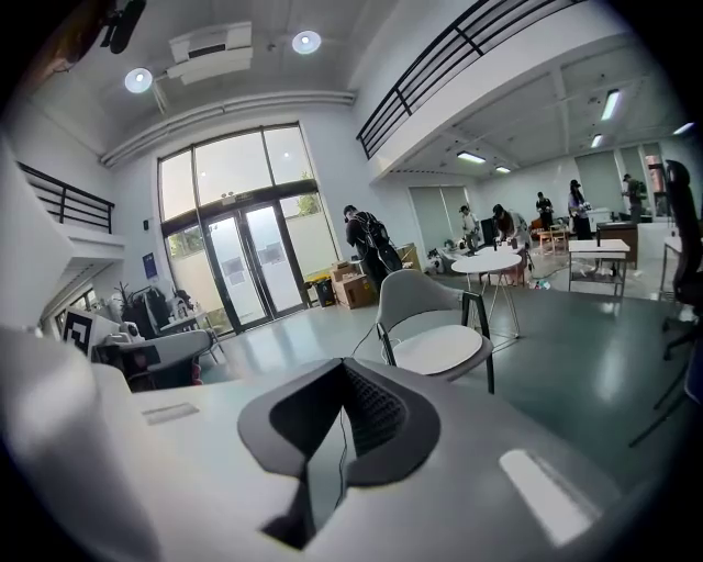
Q: how far away is the surface at [246, 228] from the camera in this shot
A: roughly 297 centimetres
Q: At which pixel can you see a chair, and how far away, in cm? Answer "not visible" if you can't see it.
A: [414, 295], 89 centimetres
Q: Need the closer of the surface at [268, 171] and the surface at [434, 364] to the camera.
A: the surface at [434, 364]
